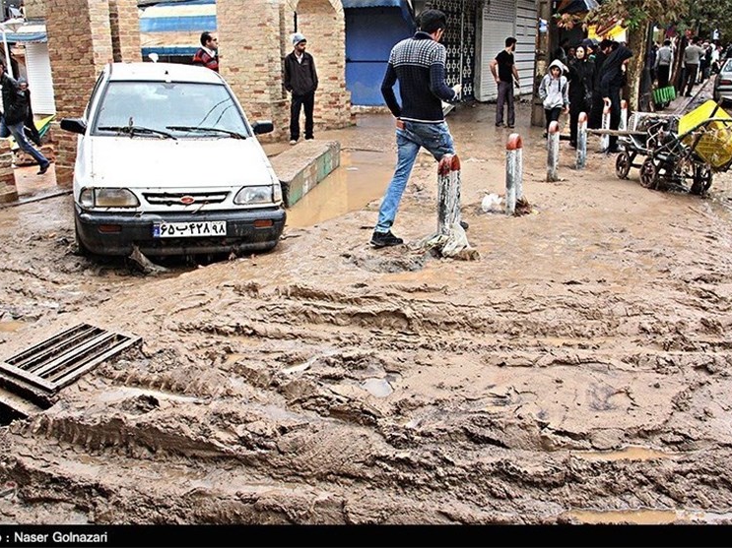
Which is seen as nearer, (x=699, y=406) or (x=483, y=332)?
(x=699, y=406)

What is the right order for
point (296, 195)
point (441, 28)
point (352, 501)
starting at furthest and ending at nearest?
1. point (296, 195)
2. point (441, 28)
3. point (352, 501)

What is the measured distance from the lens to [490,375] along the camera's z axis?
4.14m

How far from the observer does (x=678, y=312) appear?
16.4ft

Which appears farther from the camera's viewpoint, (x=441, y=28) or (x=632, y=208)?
(x=632, y=208)

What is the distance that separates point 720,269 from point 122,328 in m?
4.81

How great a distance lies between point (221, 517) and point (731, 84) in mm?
23813

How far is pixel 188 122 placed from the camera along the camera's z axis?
7.29m

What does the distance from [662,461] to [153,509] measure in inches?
90.1

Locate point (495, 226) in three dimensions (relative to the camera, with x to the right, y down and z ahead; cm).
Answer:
(134, -49, 748)

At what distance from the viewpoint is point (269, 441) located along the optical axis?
346 cm

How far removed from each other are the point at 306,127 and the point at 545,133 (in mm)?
5127

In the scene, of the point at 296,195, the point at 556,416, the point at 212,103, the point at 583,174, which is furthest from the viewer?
the point at 583,174

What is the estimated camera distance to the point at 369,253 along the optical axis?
6.45m

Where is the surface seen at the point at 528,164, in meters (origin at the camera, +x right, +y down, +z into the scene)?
(2.68, -1.80, 11.90)

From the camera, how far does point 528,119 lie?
18759mm

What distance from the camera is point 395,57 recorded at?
6.46 meters

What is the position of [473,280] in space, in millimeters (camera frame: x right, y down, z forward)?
(840, 54, 5650)

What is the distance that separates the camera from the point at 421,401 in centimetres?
382

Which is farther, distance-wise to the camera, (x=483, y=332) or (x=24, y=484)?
(x=483, y=332)

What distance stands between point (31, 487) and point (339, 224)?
4860mm

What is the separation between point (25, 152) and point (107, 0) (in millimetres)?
3282

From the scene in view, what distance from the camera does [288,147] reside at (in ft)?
44.9
